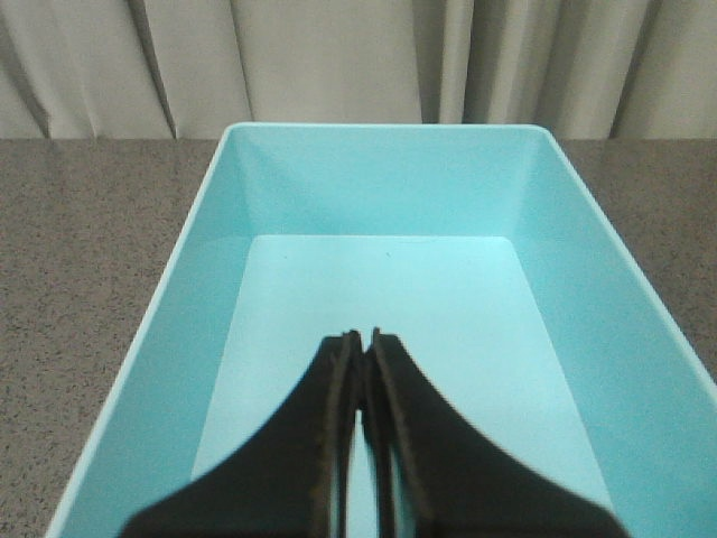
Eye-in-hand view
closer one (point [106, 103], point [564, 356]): Point [564, 356]
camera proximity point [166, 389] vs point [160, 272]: Point [166, 389]
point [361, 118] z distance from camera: 0.59 metres
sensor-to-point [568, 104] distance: 0.62 metres
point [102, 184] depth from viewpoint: 0.53 metres
